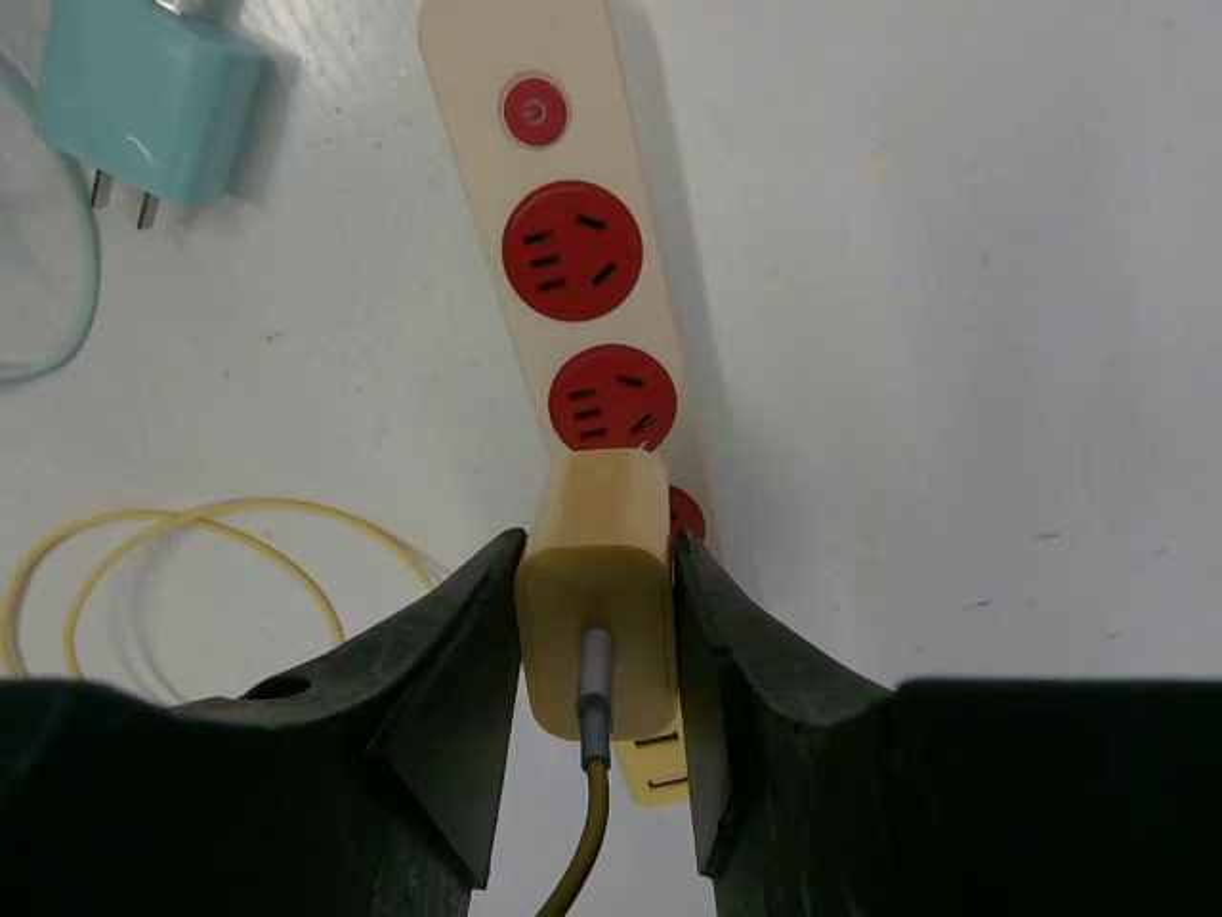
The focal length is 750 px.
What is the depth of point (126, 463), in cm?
25.4
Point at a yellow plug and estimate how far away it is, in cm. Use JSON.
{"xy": [596, 562], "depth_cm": 12.1}
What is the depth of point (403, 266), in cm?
22.5
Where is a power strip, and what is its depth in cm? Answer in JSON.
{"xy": [524, 71], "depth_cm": 17.6}
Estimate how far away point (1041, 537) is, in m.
0.274
